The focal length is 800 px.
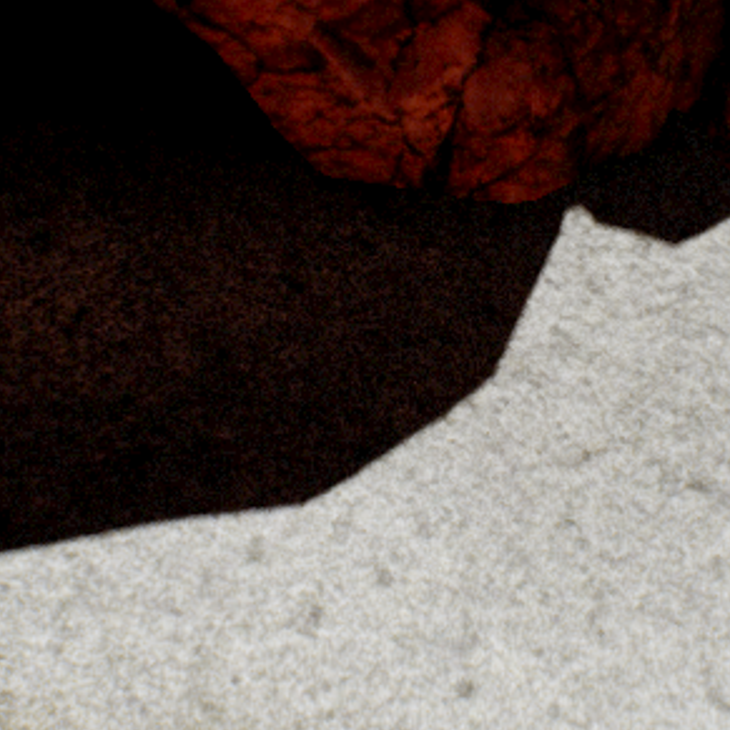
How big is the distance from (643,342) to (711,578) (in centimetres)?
273

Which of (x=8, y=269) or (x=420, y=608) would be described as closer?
(x=420, y=608)

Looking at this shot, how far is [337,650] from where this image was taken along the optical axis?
7536 millimetres

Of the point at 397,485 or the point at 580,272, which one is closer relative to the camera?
the point at 397,485

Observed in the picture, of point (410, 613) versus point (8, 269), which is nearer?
point (410, 613)

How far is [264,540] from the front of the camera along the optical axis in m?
7.98

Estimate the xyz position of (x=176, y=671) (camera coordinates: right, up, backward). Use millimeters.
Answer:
(-1508, -2456, -7297)

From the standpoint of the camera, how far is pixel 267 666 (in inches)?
291

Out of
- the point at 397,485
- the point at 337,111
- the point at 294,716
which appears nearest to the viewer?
the point at 294,716

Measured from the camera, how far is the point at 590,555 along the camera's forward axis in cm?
852

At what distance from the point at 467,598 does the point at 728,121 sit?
7897 mm

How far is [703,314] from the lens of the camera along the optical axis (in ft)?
32.9

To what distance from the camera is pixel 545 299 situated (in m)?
9.55

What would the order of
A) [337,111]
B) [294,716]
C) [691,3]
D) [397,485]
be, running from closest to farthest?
1. [294,716]
2. [397,485]
3. [337,111]
4. [691,3]

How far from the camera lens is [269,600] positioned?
25.2ft

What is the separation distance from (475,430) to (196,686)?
11.8ft

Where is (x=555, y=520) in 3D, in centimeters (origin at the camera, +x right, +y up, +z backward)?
(204, -158, -861)

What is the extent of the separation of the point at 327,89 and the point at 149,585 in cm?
561

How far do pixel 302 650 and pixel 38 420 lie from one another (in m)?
3.37

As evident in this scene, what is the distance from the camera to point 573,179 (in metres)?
10.2

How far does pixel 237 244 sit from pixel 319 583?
3.70 m

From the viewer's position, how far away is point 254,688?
7.28 meters

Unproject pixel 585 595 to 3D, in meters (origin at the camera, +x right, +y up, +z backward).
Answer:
(2.25, -2.25, -8.31)
